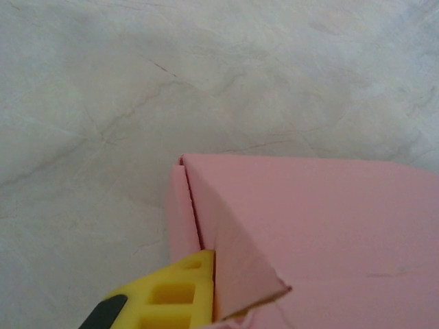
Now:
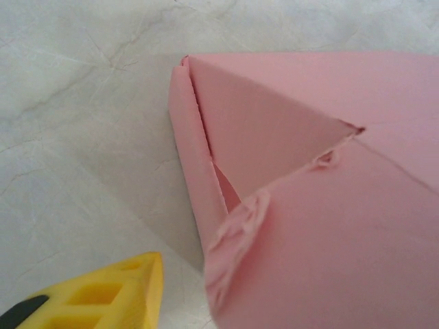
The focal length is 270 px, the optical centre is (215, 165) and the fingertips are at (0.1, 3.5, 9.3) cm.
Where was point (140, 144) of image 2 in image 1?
[121, 225]
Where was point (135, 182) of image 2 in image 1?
[110, 268]
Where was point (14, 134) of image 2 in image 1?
out of view
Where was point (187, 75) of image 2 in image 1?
[183, 173]
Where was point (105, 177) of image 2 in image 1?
[79, 261]
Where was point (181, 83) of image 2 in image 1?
[177, 179]
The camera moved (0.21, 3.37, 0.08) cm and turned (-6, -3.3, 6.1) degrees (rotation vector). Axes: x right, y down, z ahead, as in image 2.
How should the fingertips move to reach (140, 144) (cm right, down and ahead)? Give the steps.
Same point in image 1: (121, 225)
Lens distortion: small
Without the rotation = (121, 225) rotated by (6, 3.3, -6.1) degrees = (145, 204)
Shift in y = 204 - 144 = 60 px
Pixels from centre = 204 - 165 = 39 px
Depth = (focal length × move down - pixels from centre × move ahead) / shift = (270 × 3.37 - 39 × 0.08) / 60 = (909.9 - 3.12) / 60 = 906.78 / 60 = 15.1 cm
Right of the camera = (x - centre x) × depth / focal length = (140 - 215) × 15.1 / 270 = -4.2 cm
Down from the camera = (y - centre y) × depth / focal length = (144 - 165) × 15.1 / 270 = -1.2 cm
Offset = (right, down, depth) - fingertips = (-4.2, -1.2, 15.1) - (0.1, 3.5, 9.3) = (-4.3, -4.7, 5.8) cm
Is that point where the fingertips would close? no
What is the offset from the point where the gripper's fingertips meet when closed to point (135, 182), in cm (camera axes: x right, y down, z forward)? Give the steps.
Same point in image 1: (110, 268)
Lens distortion: small
Without the rotation = (110, 268) rotated by (6, 3.3, -6.1) degrees = (140, 244)
Shift in y = 244 - 182 = 62 px
Pixels from centre = 244 - 165 = 79 px
Depth = (focal length × move down - pixels from centre × move ahead) / shift = (270 × 3.37 - 79 × 0.08) / 62 = (909.9 - 6.32) / 62 = 903.58 / 62 = 14.6 cm
Right of the camera = (x - centre x) × depth / focal length = (135 - 215) × 14.6 / 270 = -4.3 cm
Down from the camera = (y - centre y) × depth / focal length = (182 - 165) × 14.6 / 270 = 0.9 cm
Offset = (right, down, depth) - fingertips = (-4.3, 0.9, 14.6) - (0.1, 3.5, 9.3) = (-4.4, -2.6, 5.3) cm
Is that point where the fingertips would close? no
